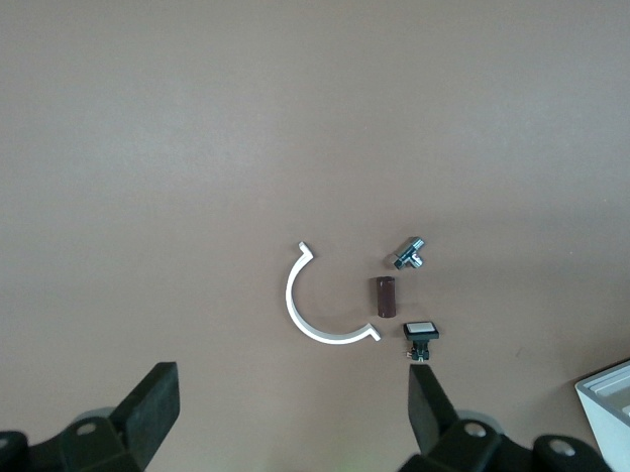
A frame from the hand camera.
Question: Can you estimate how far the surface at (x=425, y=417) is from the surface at (x=304, y=308)?
Answer: 522 millimeters

Question: Can you estimate how far the surface at (x=580, y=288) is from the surface at (x=397, y=236)?
Answer: 319 millimeters

Question: Can you estimate how far the surface at (x=543, y=143) is from the surface at (x=332, y=128)?
Answer: 328 millimeters

Question: Camera-to-surface at (x=425, y=417) range?
Answer: 125 millimeters

Question: depth of the surface at (x=304, y=308)
Answer: 642 millimeters

Question: What's the z-distance of the surface at (x=397, y=236) from the camera?
Answer: 623 millimeters

Question: If I'm looking through this camera, how far away is the surface at (x=478, y=161)?
Answer: 605 millimeters

